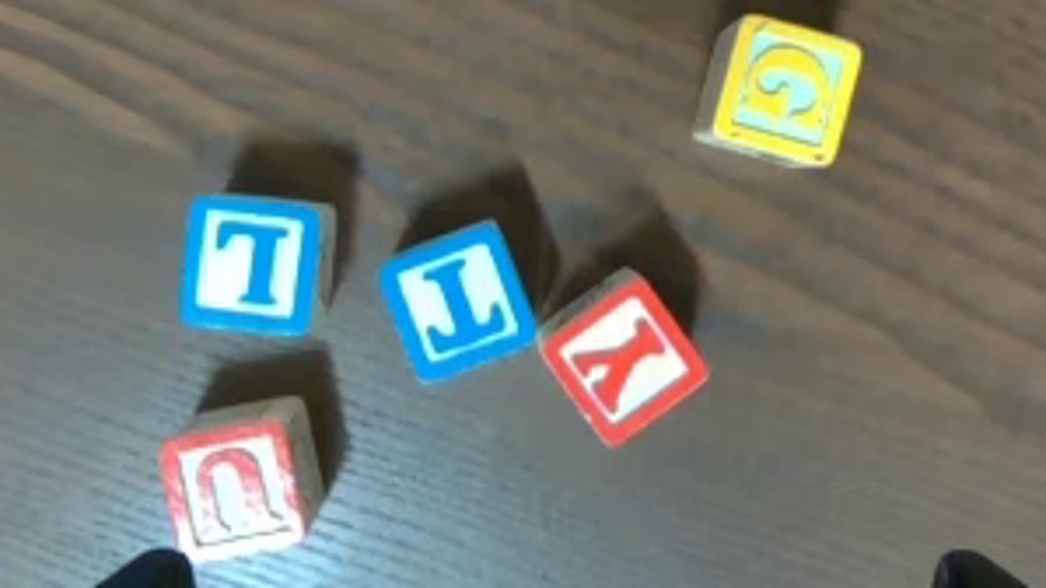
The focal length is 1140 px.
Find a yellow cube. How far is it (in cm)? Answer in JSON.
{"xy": [788, 71], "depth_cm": 26.7}
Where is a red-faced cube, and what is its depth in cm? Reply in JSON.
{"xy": [624, 358], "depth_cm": 26.8}
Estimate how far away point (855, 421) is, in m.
0.302
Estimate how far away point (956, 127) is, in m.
0.300
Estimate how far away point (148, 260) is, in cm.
29.3
